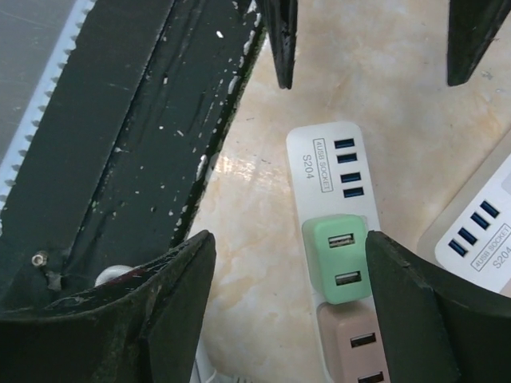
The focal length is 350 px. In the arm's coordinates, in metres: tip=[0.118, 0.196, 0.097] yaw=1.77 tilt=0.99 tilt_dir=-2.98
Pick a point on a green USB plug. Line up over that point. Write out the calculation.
Green USB plug: at (334, 233)
Spot straight below the gripper: (286, 239)
Gap right in the picture ~ 0.021 m
Gap up in the picture ~ 0.004 m
Picture right, in the arm's axes = (cos(yaw), sin(yaw)) = (cos(1.77), sin(1.77)) = (-0.198, 0.980)
Picture up, in the arm's axes = (-sin(yaw), cos(yaw)) = (-0.980, -0.198)
Move = gap right * picture right + gap up * picture up = 0.021 * (-0.198, 0.980) + 0.004 * (-0.980, -0.198) = (-0.008, 0.020) m
Goal = tip + move = (0.118, 0.196) + (-0.008, 0.020) = (0.110, 0.216) m
Length of the move = sqrt((-0.008)**2 + 0.020**2) = 0.022 m
Lined up to begin with (within 0.02 m)? 0.022 >= 0.02, so no
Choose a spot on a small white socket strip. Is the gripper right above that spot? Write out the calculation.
Small white socket strip: at (325, 147)
Spot straight below the gripper: (286, 239)
Gap right in the picture ~ 0.023 m
Gap up in the picture ~ 0.057 m
Picture right, in the arm's axes = (cos(yaw), sin(yaw)) = (cos(1.77), sin(1.77)) = (-0.198, 0.980)
Picture up, in the arm's axes = (-sin(yaw), cos(yaw)) = (-0.980, -0.198)
Move = gap right * picture right + gap up * picture up = 0.023 * (-0.198, 0.980) + 0.057 * (-0.980, -0.198) = (-0.060, 0.011) m
Goal = tip + move = (0.118, 0.196) + (-0.060, 0.011) = (0.058, 0.207) m
Length of the move = sqrt((-0.060)**2 + 0.011**2) = 0.061 m
Lined up (within 0.02 m)? 0.061 >= 0.02, so no
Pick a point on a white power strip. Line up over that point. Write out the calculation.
White power strip: at (497, 219)
Spot straight below the gripper: (286, 239)
Gap right in the picture ~ 0.128 m
Gap up in the picture ~ 0.013 m
Picture right, in the arm's axes = (cos(yaw), sin(yaw)) = (cos(1.77), sin(1.77)) = (-0.198, 0.980)
Picture up, in the arm's axes = (-sin(yaw), cos(yaw)) = (-0.980, -0.198)
Move = gap right * picture right + gap up * picture up = 0.128 * (-0.198, 0.980) + 0.013 * (-0.980, -0.198) = (-0.038, 0.123) m
Goal = tip + move = (0.118, 0.196) + (-0.038, 0.123) = (0.080, 0.319) m
Length of the move = sqrt((-0.038)**2 + 0.123**2) = 0.129 m
Lined up to begin with (within 0.02 m)? 0.129 >= 0.02, so no
